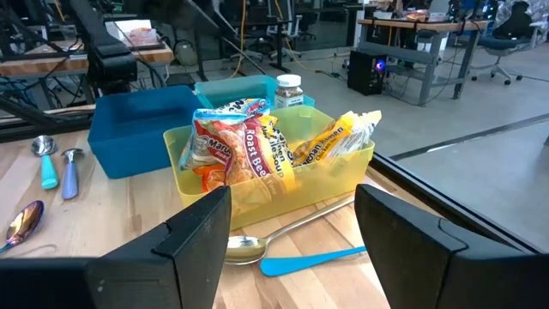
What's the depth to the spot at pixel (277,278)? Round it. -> I'd estimate 1ft.
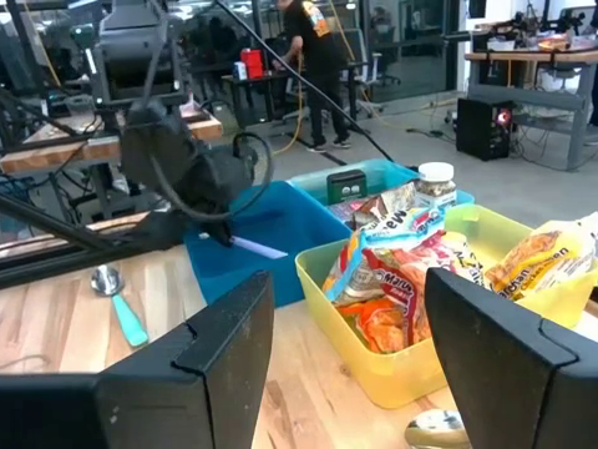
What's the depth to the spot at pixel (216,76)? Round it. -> I'd estimate 14ft.
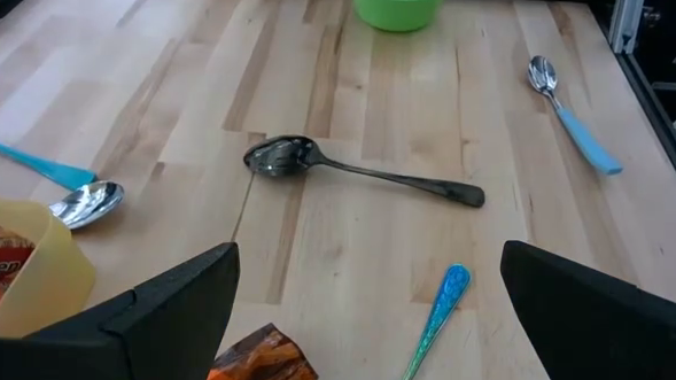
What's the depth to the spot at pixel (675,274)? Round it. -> I'd estimate 1ft.
